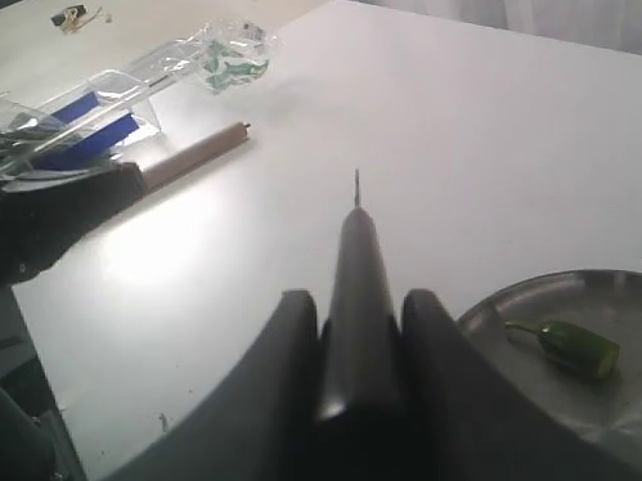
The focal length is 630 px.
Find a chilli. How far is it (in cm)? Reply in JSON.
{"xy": [575, 346], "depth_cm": 45.9}
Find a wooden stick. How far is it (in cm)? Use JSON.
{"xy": [196, 154], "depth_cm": 89.1}
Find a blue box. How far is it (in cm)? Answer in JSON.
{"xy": [84, 131], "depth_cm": 94.0}
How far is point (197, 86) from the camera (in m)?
1.142
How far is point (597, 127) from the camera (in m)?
0.714
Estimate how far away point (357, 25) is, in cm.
118.0
